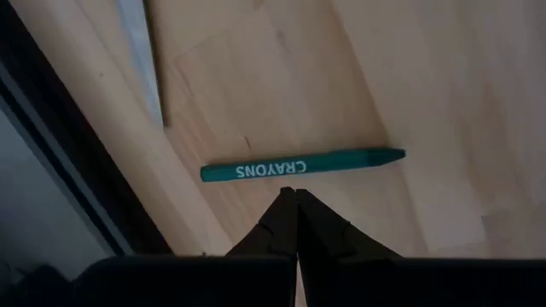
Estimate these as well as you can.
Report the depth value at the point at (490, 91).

9.6 centimetres

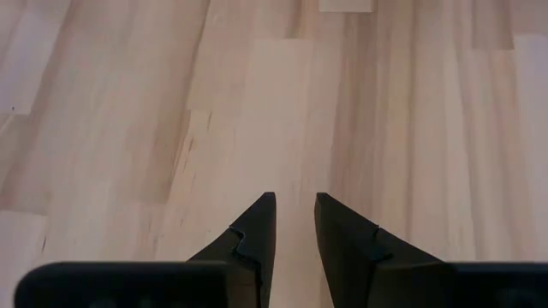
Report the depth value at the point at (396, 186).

17.8 centimetres

